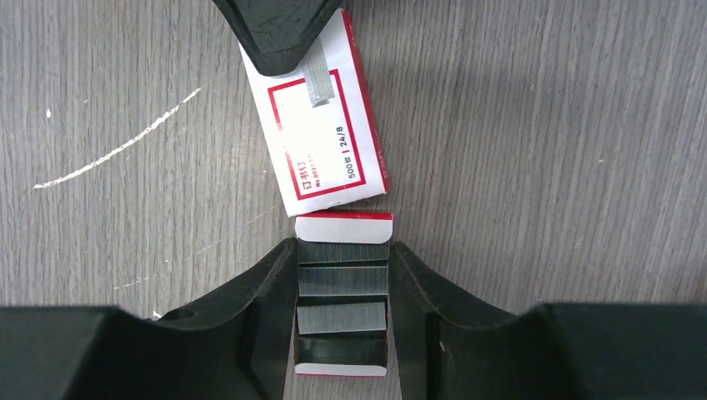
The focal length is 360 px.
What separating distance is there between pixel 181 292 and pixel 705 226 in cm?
22.7

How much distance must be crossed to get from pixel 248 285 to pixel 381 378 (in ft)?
0.321

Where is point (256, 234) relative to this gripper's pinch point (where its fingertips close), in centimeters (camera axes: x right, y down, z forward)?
(-3.6, -0.5, 0.1)

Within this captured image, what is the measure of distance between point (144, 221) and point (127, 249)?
0.015 metres

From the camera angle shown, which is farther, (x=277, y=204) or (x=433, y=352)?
(x=277, y=204)

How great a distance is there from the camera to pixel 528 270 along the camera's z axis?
15.5 cm

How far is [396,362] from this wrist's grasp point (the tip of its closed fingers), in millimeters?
60

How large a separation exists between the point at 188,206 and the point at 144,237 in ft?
0.078

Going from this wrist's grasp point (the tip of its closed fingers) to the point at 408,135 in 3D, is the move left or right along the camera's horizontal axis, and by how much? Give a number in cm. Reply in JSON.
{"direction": "right", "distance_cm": 2.7}

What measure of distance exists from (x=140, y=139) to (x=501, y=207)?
5.91 inches

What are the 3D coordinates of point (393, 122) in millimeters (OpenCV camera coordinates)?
(18, -33, 144)

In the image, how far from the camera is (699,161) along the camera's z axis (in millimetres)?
148

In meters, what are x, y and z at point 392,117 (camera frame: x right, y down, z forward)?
(0.017, -0.035, 0.144)

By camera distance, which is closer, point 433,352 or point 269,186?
point 433,352

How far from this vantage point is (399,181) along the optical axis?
5.83 inches

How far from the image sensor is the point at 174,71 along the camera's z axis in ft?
0.459

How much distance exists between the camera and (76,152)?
14.4 cm

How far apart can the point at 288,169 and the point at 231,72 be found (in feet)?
0.149

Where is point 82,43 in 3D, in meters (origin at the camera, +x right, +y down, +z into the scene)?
(-0.103, -0.062, 0.138)

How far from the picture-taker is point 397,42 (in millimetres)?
139

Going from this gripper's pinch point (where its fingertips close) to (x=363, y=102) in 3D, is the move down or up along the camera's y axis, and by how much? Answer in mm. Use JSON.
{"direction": "up", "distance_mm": 55}

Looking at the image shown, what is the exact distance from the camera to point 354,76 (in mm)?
128

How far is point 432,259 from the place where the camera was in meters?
0.154

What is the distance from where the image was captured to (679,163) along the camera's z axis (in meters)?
0.148
